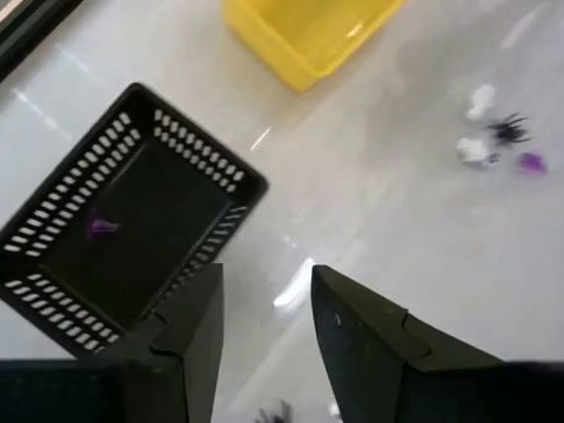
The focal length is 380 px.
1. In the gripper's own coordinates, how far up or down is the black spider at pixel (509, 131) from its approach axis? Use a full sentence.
In the tool frame, the up-or-down offset from the tool line to the black spider at pixel (509, 131) is 1.3 centimeters up.
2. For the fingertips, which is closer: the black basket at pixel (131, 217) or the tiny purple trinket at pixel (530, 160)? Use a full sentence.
Given the black basket and the tiny purple trinket at pixel (530, 160), the closer one to the gripper is the black basket.
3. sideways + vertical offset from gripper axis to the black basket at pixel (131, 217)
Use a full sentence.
The alignment correction needed for the black basket at pixel (131, 217) in gripper coordinates is 8.8 centimeters left and 4.3 centimeters down.
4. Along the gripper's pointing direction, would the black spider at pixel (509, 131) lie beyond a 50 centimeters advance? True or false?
false
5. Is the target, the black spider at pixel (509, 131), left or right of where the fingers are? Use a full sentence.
Aligning the TCP with the black spider at pixel (509, 131) requires a shift to the right.
